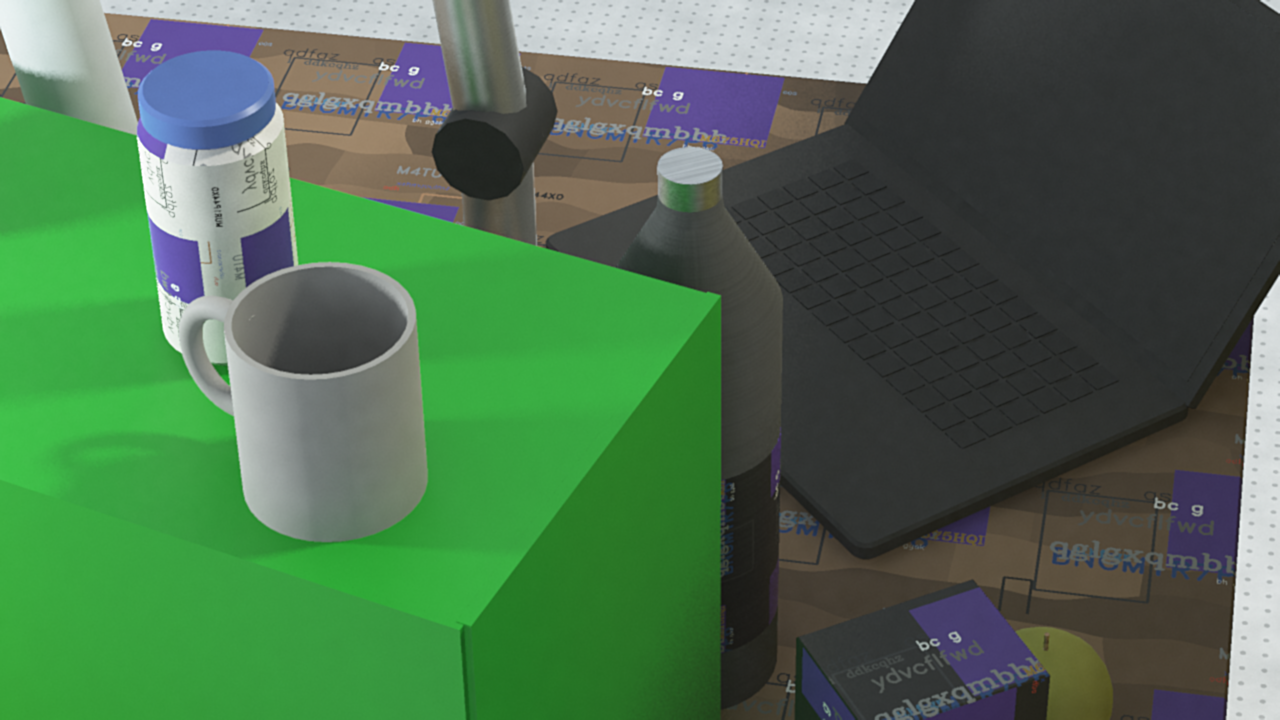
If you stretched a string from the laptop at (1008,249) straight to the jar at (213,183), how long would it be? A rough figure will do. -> Around 2 ft.
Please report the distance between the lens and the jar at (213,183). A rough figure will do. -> Around 4 ft.
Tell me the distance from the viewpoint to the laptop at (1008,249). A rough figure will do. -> Around 6 ft.
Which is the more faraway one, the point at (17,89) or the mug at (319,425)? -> The point at (17,89).
